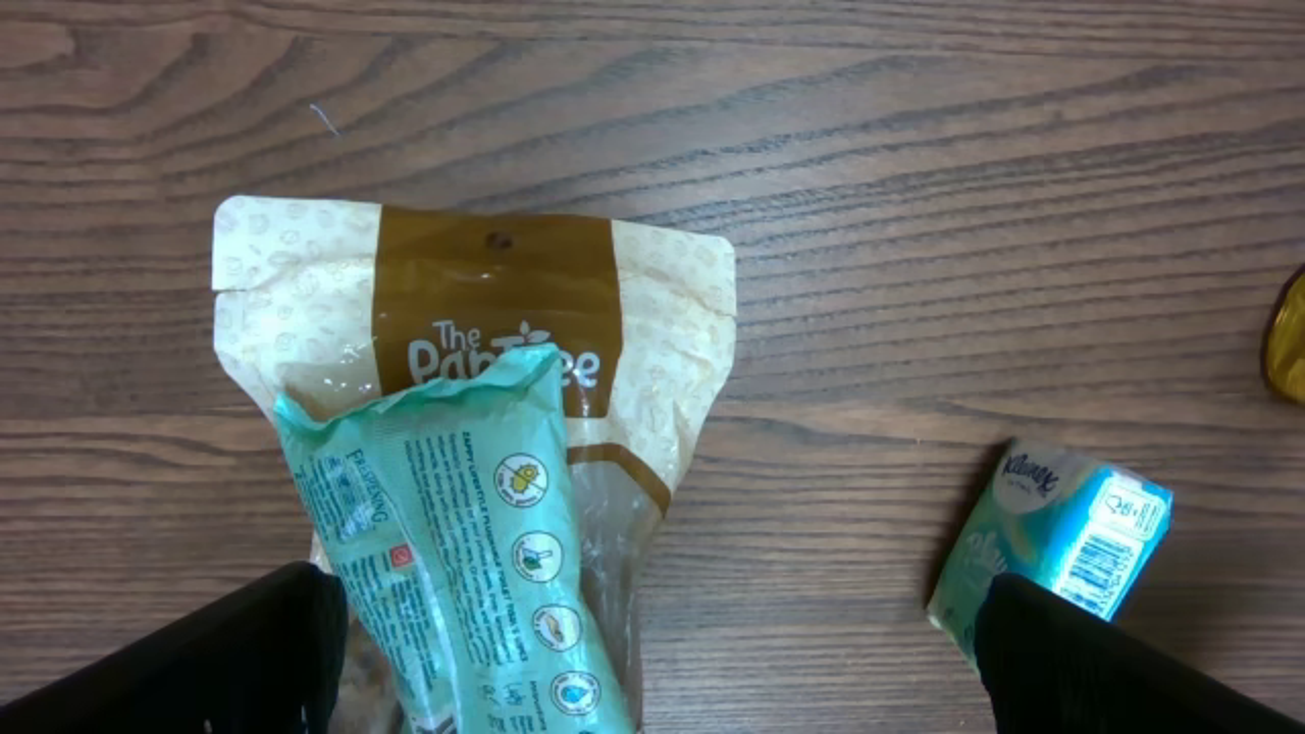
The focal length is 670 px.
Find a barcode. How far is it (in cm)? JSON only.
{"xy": [1104, 561], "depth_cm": 19.0}
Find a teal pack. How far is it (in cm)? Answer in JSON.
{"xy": [1067, 522], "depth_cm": 19.4}
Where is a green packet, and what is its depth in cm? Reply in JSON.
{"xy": [433, 478], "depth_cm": 15.8}
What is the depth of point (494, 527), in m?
0.16
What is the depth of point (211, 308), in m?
0.21
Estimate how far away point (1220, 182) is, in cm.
23.9
